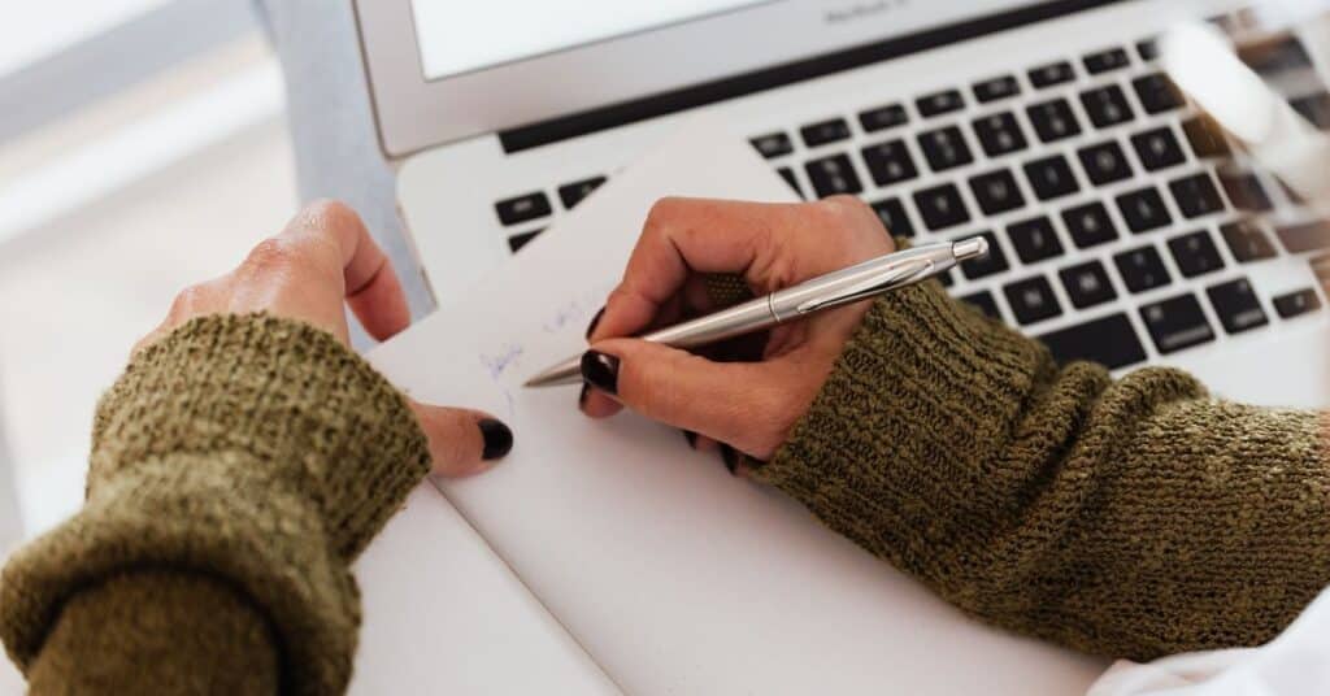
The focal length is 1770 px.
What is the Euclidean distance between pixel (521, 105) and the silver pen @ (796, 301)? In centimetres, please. 13.9 centimeters
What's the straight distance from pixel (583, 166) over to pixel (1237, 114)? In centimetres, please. 23.3 centimeters
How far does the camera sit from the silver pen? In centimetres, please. 49.2 centimeters
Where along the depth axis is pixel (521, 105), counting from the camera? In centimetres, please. 58.1 centimeters
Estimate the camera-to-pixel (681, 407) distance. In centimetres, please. 49.9 centimeters
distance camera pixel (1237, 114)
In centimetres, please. 62.6 centimeters
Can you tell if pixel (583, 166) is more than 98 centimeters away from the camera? nope
